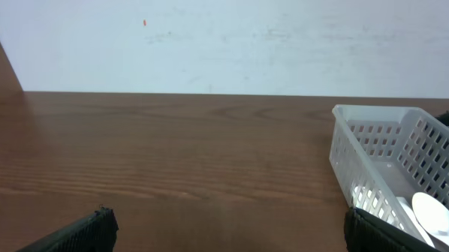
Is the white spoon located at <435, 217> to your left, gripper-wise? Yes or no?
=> no
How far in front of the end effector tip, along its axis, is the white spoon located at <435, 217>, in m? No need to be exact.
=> 0.14
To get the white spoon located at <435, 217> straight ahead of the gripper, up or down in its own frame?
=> down
